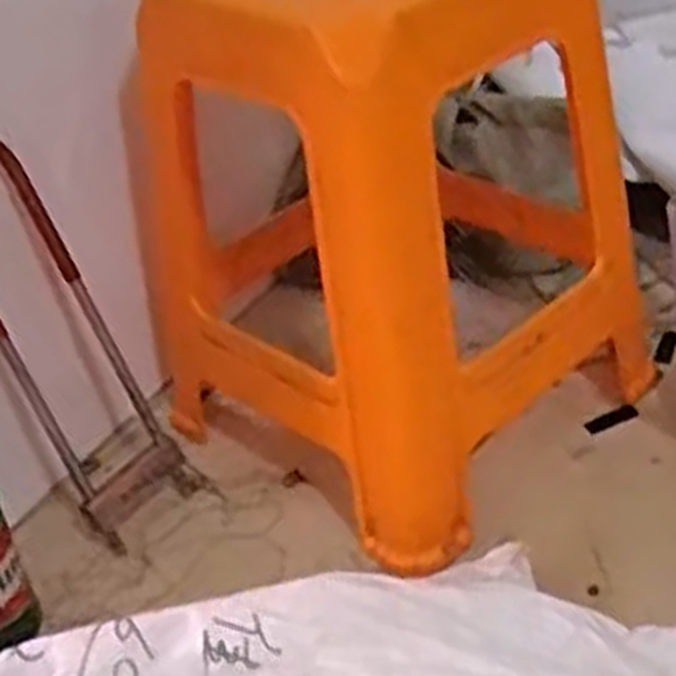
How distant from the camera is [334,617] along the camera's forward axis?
799 mm

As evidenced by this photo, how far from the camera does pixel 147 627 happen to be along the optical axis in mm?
826

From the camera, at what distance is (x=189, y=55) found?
1158mm

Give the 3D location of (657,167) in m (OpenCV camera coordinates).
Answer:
(0.374, -0.200, 1.364)

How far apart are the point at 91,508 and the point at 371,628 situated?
0.361 meters

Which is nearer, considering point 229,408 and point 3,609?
point 3,609

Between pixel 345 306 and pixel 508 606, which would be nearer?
pixel 508 606

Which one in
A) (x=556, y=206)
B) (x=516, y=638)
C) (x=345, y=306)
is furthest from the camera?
(x=556, y=206)

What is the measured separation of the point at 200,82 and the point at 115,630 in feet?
1.904

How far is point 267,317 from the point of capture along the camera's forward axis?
4.766ft

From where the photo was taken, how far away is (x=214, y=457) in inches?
44.64

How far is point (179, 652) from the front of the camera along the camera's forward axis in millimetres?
808

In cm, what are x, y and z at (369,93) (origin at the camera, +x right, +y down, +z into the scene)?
(2.4, -18.0, 86.5)

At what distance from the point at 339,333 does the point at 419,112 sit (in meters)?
0.183

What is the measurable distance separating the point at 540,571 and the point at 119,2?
2.608 ft

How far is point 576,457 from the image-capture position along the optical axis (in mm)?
1083

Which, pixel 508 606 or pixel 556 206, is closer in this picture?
pixel 508 606

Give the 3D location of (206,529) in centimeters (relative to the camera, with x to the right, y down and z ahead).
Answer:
(-11.8, 17.3, 106.9)

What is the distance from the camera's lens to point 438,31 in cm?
87.5

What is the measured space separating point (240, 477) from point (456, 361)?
0.255 meters

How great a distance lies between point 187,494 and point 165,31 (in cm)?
43.8

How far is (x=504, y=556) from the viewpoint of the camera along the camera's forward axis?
0.948 meters

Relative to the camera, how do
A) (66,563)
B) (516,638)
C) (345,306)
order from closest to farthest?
(516,638) < (345,306) < (66,563)
